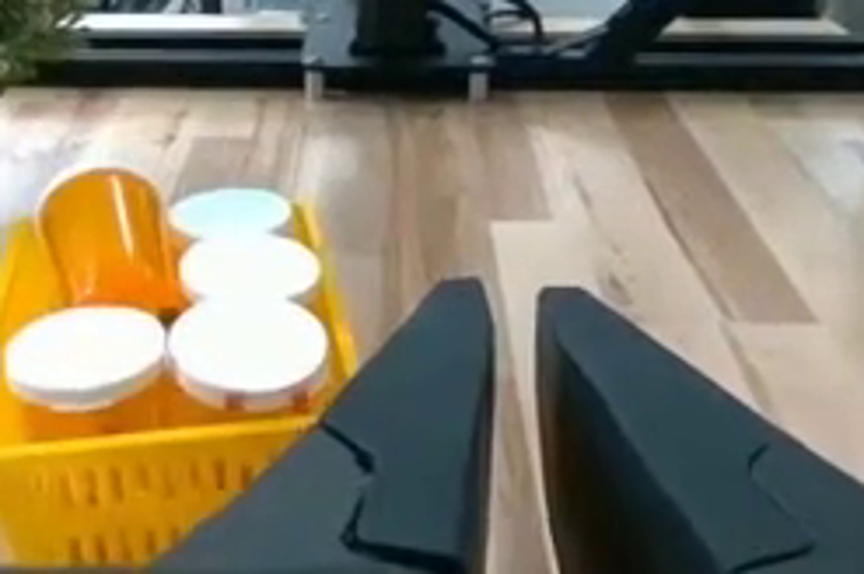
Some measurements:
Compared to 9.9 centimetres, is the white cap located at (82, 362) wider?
No
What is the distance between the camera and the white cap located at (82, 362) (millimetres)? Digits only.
316
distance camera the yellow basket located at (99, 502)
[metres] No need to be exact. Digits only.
0.31
